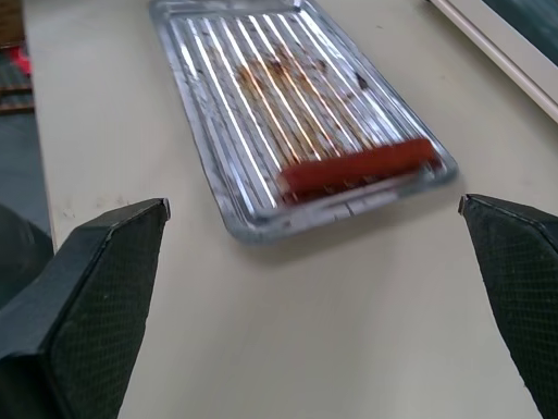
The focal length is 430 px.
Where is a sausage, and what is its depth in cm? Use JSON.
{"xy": [307, 180], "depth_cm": 22.5}
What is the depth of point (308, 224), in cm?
22.6
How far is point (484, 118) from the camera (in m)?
0.326
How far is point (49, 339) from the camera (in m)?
0.056
